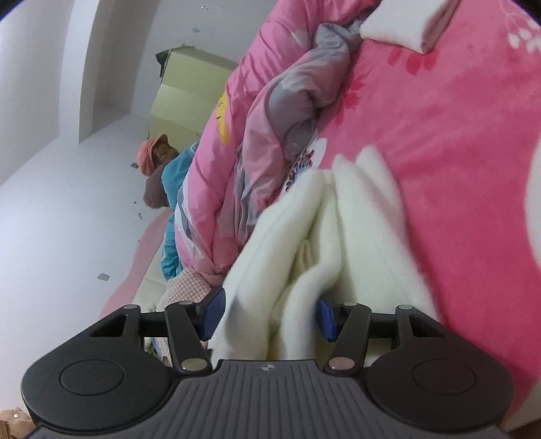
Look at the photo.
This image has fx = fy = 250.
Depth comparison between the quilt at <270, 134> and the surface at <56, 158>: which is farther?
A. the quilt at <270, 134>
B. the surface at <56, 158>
B
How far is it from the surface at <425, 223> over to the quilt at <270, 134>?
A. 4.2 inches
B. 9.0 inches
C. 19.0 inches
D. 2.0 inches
C
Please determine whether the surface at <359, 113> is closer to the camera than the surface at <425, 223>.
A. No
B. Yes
A
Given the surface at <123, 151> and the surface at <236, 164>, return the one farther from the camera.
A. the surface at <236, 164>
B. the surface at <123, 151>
B
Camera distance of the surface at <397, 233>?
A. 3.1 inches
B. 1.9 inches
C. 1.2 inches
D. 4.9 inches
D
